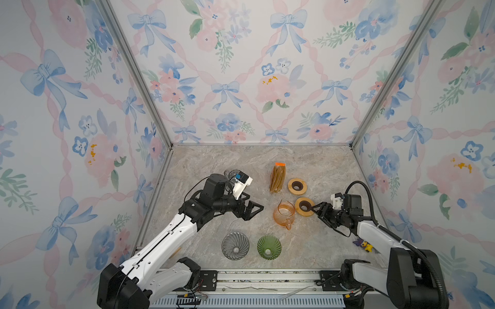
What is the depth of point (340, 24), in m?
0.79
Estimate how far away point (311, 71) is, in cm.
93.3
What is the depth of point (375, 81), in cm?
96.8
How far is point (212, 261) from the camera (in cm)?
80.6
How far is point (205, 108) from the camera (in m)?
1.09
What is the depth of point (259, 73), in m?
0.94
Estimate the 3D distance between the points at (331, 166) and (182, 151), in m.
0.92
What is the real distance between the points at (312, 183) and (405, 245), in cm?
59.6
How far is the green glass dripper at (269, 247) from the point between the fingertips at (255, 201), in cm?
24.1
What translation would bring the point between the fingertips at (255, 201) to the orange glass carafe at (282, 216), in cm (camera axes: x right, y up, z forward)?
13.9, -11.7, 21.5
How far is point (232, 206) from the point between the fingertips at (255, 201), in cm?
11.8
